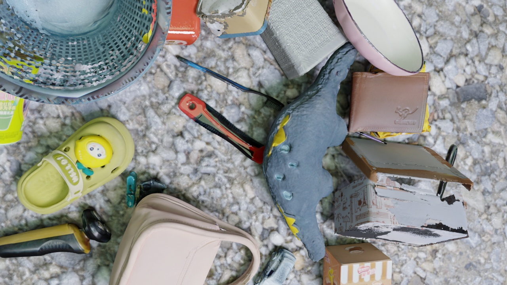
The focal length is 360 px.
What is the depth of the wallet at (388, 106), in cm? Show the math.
Edge pixels: (350, 102), (427, 102)
Actual size across the line of sight ≈ 12.5 cm
Apparent size = 427 − 350 = 77 px
Distance = focal length × actual size ÷ apparent size = 360 × 12.5 ÷ 77 = 58.4 cm
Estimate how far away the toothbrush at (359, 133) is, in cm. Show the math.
Edge pixels: (287, 102), (386, 143)
Actual size across the line of sight ≈ 18.3 cm
Apparent size = √((386 − 287)² + (143 − 102)²) = 107 px
Distance = focal length × actual size ÷ apparent size = 360 × 18.3 ÷ 107 = 61.6 cm
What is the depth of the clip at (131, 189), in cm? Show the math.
Edge pixels: (131, 171), (130, 207)
Actual size across the line of sight ≈ 5.7 cm
Apparent size = √((131 − 130)² + (207 − 171)²) = 36 px
Distance = focal length × actual size ÷ apparent size = 360 × 5.7 ÷ 36 = 57.0 cm
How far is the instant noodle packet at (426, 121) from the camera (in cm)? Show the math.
Edge pixels: (424, 61), (424, 132)
Actual size across the line of sight ≈ 12.3 cm
Apparent size = 132 − 61 = 71 px
Distance = focal length × actual size ÷ apparent size = 360 × 12.3 ÷ 71 = 62.4 cm
